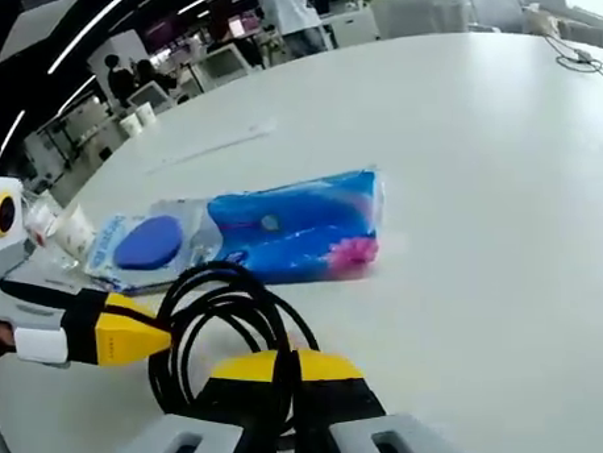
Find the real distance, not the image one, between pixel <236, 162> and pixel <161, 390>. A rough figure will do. around 30 centimetres
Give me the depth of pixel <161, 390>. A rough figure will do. around 13 centimetres
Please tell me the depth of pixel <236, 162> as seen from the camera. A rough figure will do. around 36 centimetres
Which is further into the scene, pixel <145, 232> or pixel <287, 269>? pixel <145, 232>
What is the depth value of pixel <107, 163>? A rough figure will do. around 77 centimetres
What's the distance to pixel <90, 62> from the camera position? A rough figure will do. around 333 centimetres
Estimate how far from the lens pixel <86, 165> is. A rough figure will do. around 355 centimetres
